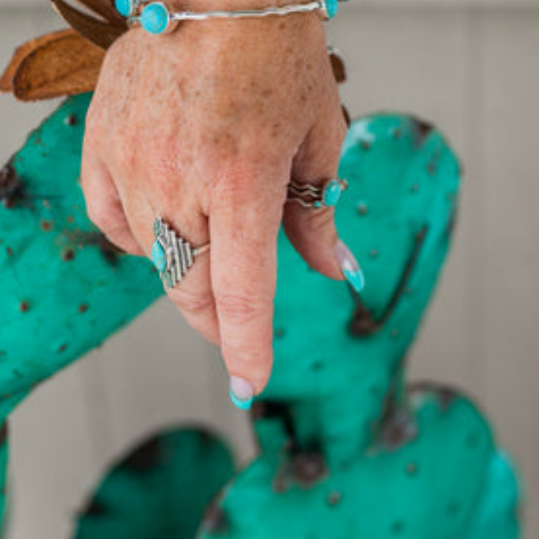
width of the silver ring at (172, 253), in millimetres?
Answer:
20 mm
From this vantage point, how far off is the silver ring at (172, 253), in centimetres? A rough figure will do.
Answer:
43 cm
